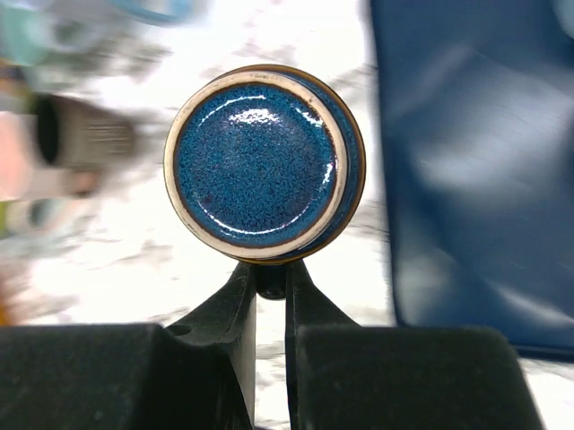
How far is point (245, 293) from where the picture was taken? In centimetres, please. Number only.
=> 10
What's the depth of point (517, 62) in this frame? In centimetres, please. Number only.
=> 22
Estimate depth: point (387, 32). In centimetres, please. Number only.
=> 25
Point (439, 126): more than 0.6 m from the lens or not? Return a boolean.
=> false
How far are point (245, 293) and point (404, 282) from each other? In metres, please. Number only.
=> 0.19
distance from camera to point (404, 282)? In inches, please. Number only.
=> 10
